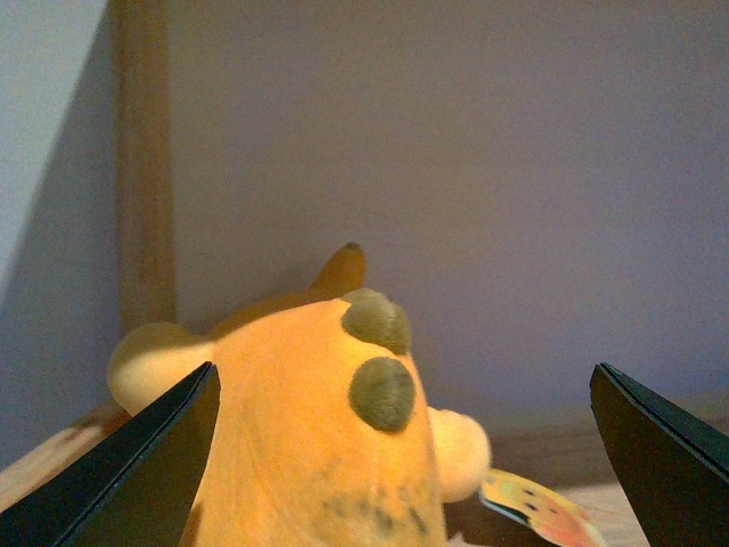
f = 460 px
depth of the plush toy at 313,422 = 0.140 m.
estimated depth of point 139,514 = 0.073 m.
measured depth of point 152,450 = 0.076 m.
camera range to point 617,438 = 0.093 m.
camera range gap point 410,507 over point 638,487 = 0.043 m.
viewer distance to point 619,421 = 0.092 m.
